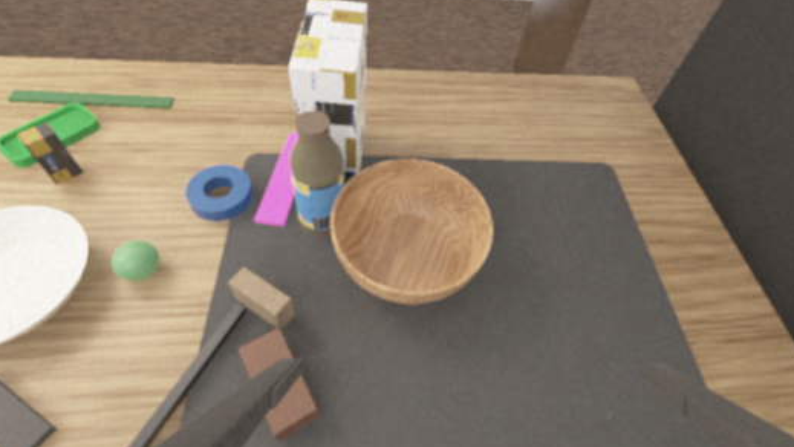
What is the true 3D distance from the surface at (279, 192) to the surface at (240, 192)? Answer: 1.7in
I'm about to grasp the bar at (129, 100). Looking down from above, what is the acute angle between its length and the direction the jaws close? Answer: 5°
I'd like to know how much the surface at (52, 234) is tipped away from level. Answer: 53°
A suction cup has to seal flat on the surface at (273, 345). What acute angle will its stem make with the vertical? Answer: 0°
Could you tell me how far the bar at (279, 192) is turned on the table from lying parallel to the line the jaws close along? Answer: 86°
